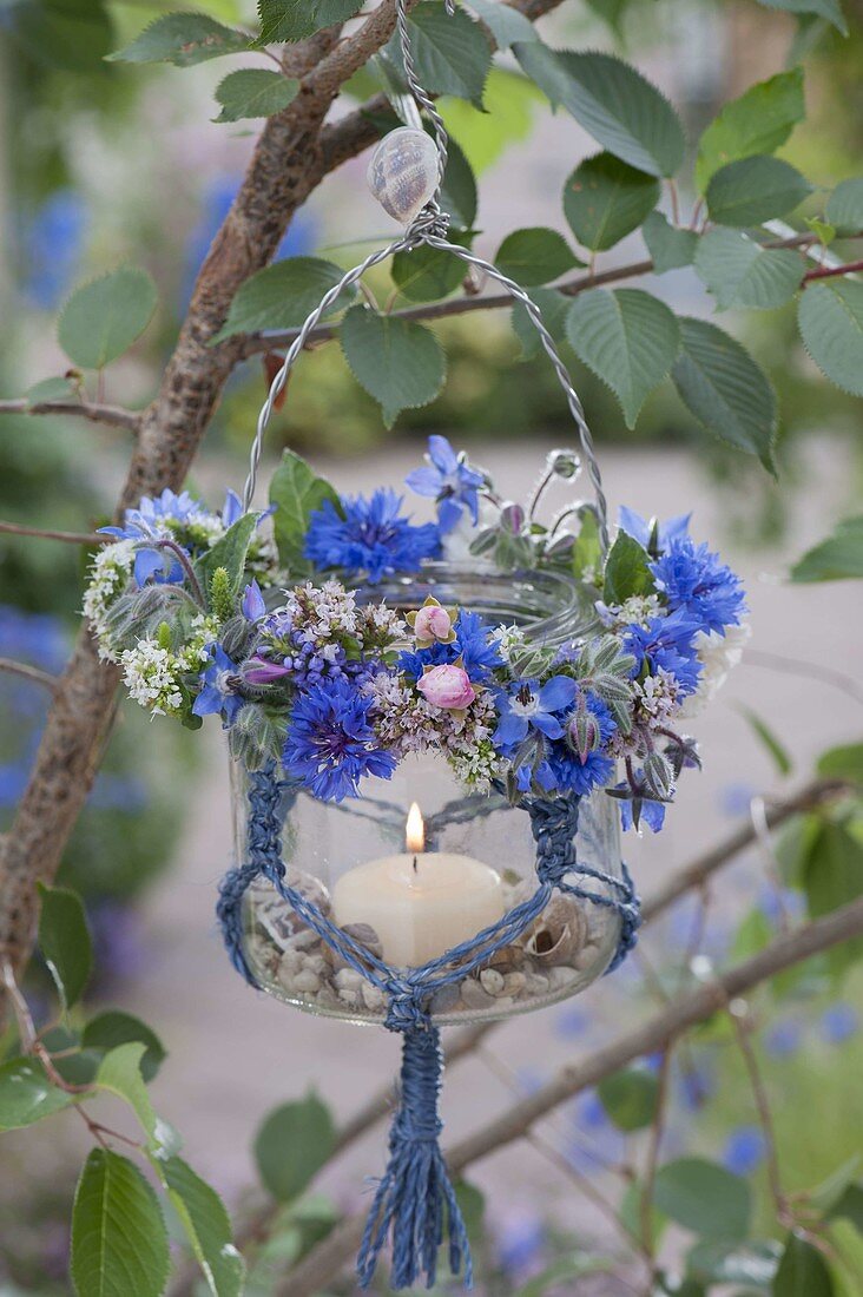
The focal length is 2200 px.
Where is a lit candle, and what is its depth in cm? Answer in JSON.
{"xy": [420, 899], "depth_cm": 64.3}
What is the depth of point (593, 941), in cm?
67.5
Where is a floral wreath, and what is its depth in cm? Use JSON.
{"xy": [427, 659], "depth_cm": 60.9}
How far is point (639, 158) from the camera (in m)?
0.735
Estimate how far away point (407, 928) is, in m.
0.643
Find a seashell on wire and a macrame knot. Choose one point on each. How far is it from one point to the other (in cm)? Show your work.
Seashell on wire: at (403, 172), depth ~ 62.6 cm
Macrame knot: at (554, 837), depth ~ 63.9 cm
Offset across the image ~ 19.5 cm
Depth offset = 63.9 - 62.6 = 1.3 cm
Total distance = sqrt(offset across the image**2 + depth offset**2) = sqrt(19.5**2 + 1.3**2) = 19.5 cm
